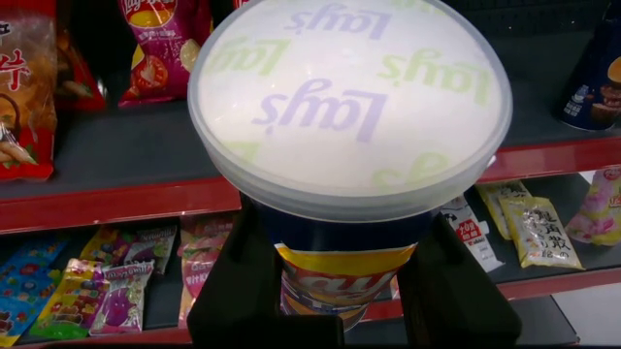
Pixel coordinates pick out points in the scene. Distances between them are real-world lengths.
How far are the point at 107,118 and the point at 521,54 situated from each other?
662 mm

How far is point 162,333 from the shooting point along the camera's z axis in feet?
2.05

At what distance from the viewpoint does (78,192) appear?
1.089 ft

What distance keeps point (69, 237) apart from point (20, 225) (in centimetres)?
53.5

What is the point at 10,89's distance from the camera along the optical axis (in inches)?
13.88

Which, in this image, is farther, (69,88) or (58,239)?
(58,239)

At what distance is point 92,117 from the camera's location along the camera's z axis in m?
0.44

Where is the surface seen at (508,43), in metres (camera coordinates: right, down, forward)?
(0.355, -0.251, 0.561)

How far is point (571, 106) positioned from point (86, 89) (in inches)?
25.58

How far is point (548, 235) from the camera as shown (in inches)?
29.11

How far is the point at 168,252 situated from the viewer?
2.423 feet

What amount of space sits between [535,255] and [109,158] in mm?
842

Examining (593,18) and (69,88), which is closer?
(69,88)

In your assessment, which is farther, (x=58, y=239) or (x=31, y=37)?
(x=58, y=239)

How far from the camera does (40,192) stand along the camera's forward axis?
33.5 cm

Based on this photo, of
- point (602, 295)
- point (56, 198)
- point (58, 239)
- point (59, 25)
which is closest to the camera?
point (56, 198)

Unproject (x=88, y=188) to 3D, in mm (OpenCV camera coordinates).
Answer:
(-241, 7, 334)

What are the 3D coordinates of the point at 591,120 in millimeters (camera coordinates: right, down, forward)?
(332, -73, 371)

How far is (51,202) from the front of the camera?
13.06 inches

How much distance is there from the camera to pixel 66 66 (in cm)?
43.3

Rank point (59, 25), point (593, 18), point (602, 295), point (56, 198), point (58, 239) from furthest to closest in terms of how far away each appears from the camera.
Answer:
point (602, 295)
point (58, 239)
point (593, 18)
point (59, 25)
point (56, 198)

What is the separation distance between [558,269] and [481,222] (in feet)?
0.61

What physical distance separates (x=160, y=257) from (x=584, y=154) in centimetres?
79.3
